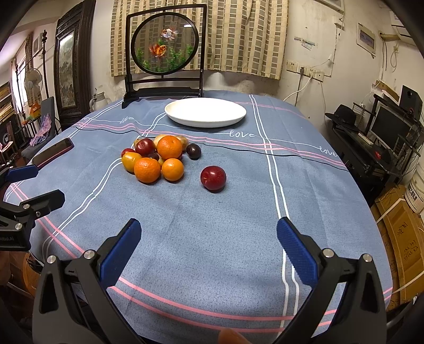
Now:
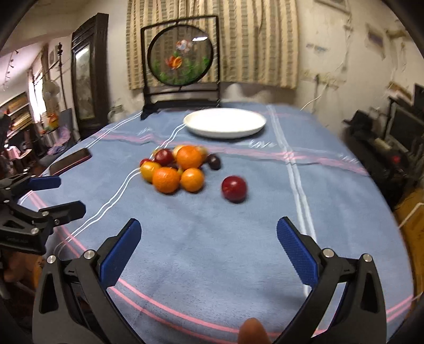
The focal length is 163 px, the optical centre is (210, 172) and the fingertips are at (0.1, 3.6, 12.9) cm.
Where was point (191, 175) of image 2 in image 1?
[172, 165]
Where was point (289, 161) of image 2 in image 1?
[267, 152]
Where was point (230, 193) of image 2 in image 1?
[209, 183]
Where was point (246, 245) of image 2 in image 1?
[225, 233]
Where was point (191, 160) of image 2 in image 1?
[172, 150]
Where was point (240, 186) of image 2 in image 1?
[219, 176]
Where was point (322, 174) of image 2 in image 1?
[300, 166]
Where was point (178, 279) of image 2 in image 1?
[162, 267]
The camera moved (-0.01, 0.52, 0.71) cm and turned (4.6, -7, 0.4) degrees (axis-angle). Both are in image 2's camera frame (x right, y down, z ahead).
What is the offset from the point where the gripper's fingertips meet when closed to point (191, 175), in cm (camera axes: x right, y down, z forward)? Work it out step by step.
Match in image 1: (172, 165)
Lens distortion: small
Corrected for the turn = (172, 165) rotated by (-4.6, 7, -0.4) degrees = (193, 178)
Shift in y = 178 − 175 = 3 px, too small to triangulate
Estimated depth ≈ 24.7 cm
Right of the camera = (x − centre x) × depth ÷ focal length = (191 − 210) × 24.7 ÷ 163 = -2.9 cm
Down from the camera = (y − centre y) × depth ÷ focal length = (175 − 172) × 24.7 ÷ 163 = 0.5 cm
From the fingertips = (right, down, depth) − fingertips = (-2.9, 0.5, 24.7) − (0.1, 3.6, 12.9) = (-3.0, -3.1, 11.8) cm
Is that point where the fingertips would close? no
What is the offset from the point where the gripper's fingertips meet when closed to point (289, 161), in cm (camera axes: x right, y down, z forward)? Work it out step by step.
Match in image 1: (267, 152)
Lens distortion: small
Corrected for the turn = (267, 152) rotated by (-4.6, 7, -0.4) degrees = (290, 164)
Shift in y = 164 − 161 = 3 px, too small to triangulate
Estimated depth ≈ 31.4 cm
Right of the camera ≈ 16.7 cm
Down from the camera ≈ -2.5 cm
From the fingertips = (right, down, depth) − fingertips = (16.7, -2.5, 31.4) − (0.1, 3.6, 12.9) = (16.6, -6.1, 18.5) cm
Is that point where the fingertips would close? no
